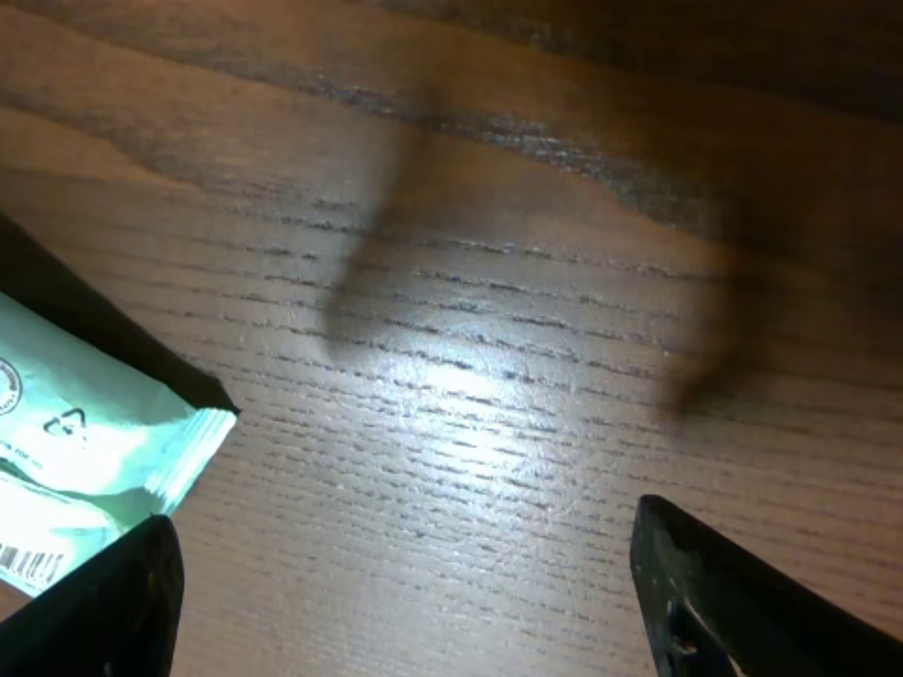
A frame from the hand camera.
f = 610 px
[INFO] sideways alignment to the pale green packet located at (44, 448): Left: 7.0 cm.
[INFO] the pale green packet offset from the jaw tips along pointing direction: 3.0 cm.
